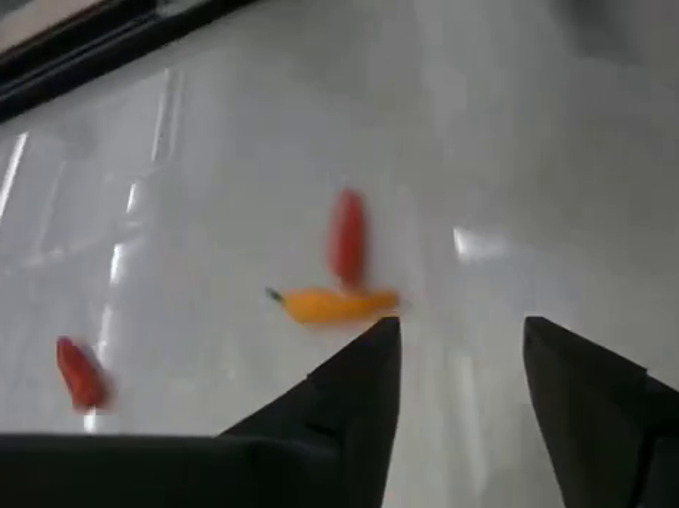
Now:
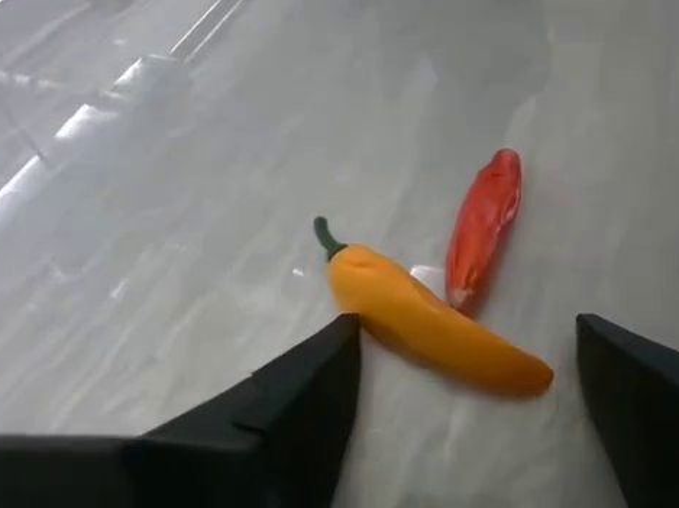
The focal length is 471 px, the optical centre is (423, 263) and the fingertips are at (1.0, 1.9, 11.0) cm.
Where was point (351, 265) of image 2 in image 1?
[297, 299]
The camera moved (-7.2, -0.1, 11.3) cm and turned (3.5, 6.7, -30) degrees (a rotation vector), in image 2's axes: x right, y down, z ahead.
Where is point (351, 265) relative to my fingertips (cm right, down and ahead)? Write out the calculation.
Same point in image 1: (297, 299)
Lens distortion: small
With the camera's turn undone = (297, 299) rotated by (-3.5, -6.7, 30) degrees = (229, 243)
Parallax in x = 229 - 351 = -122 px
Pixels from centre = 229 - 423 = -194 px
Depth = (focal length · move right - pixels from centre · move ahead) / parallax = (471 · (-7.2) - (-194) · 11.3) / (-122) = (-3391.2 - (-2192.2)) / (-122) = -1199 / (-122) = 9.8 cm
Right of the camera = (x - centre x) · depth / focal length = (351 - 423) · 9.8 / 471 = -1.5 cm
Down from the camera = (y - centre y) · depth / focal length = (265 - 263) · 9.8 / 471 = 0.0 cm
From the fingertips = (right, down, depth) - fingertips = (-1.5, 0.0, 9.8) - (1.0, 1.9, 11.0) = (-2.5, -1.9, -1.2) cm
If I closed now, would that point be between the fingertips? no
